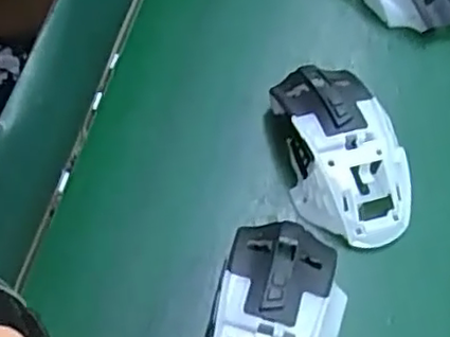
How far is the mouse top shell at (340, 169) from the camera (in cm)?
39.7
